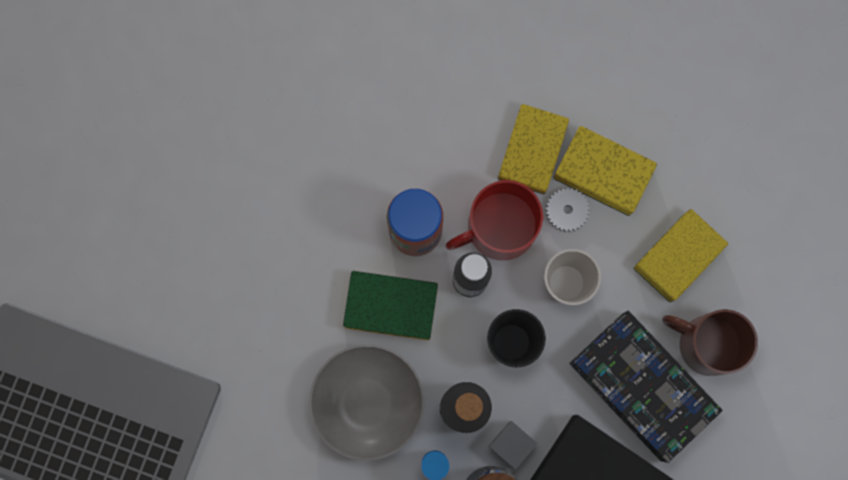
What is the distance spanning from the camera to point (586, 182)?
1.724 meters

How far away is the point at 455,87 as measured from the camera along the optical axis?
5.830 ft

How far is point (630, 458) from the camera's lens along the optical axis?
1651 millimetres

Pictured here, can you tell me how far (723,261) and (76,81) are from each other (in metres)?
0.876

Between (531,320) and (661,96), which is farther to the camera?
(661,96)

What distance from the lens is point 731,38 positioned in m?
1.786

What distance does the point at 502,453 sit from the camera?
167.3 cm

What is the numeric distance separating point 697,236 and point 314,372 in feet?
1.695

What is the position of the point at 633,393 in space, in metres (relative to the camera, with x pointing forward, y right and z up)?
(1.668, 0.258, -0.189)

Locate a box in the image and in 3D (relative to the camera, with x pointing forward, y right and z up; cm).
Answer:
(646, 387), at (166.9, 27.4, -18.2)

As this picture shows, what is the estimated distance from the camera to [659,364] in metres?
1.672

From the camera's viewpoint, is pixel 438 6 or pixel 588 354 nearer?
pixel 588 354

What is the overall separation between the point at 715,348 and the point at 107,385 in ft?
2.541

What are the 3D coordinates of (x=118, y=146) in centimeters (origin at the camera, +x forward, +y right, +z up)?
(176.6, -39.9, 12.2)

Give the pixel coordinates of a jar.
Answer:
(415, 221)

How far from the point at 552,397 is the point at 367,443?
9.54 inches

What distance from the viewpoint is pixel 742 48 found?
1785mm

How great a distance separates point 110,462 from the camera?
1701mm
